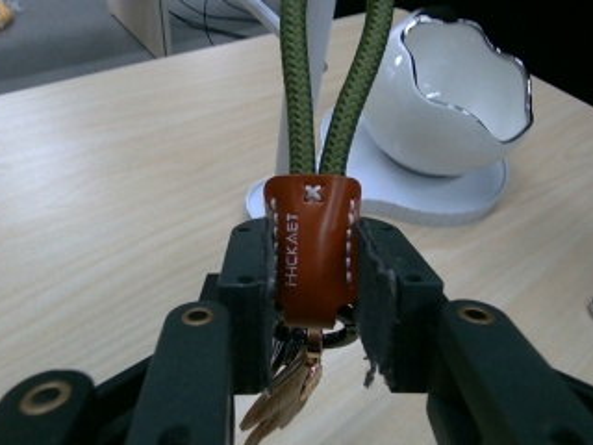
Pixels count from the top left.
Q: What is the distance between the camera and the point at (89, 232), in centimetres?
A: Close to 27.5 centimetres.
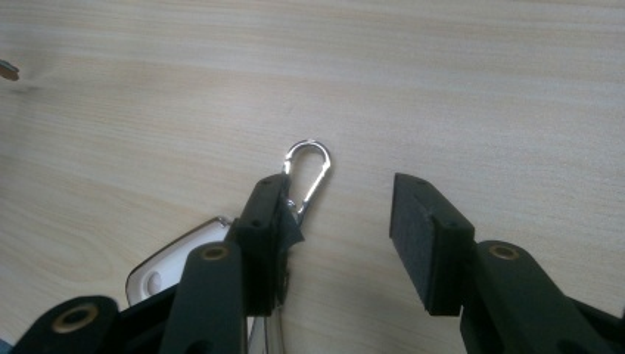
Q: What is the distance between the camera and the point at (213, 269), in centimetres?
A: Close to 6.6 centimetres.
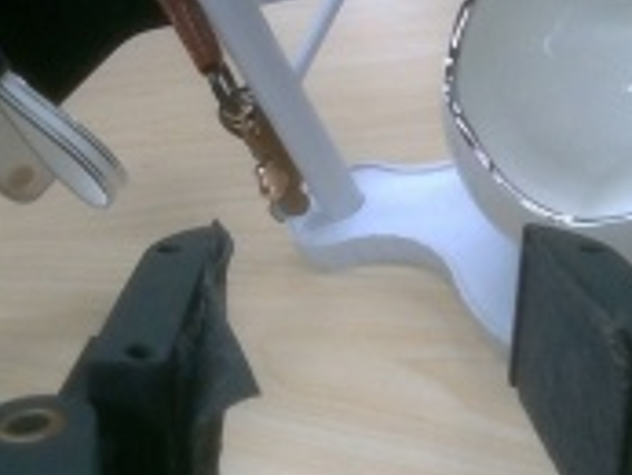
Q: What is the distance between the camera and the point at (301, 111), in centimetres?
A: Close to 33.4 centimetres.
